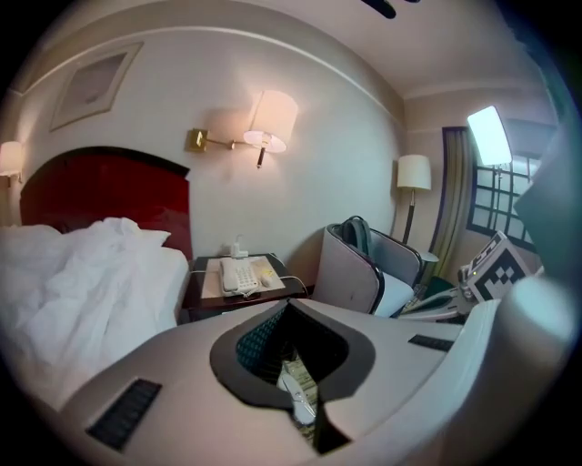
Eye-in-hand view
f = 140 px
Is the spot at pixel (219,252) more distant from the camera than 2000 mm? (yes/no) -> no
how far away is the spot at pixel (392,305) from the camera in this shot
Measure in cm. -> 68.7
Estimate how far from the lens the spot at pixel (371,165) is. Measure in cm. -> 124.9
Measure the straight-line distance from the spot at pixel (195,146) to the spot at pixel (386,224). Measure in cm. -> 215.1
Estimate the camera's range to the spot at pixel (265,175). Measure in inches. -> 33.1
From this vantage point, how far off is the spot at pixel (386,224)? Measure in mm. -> 1641
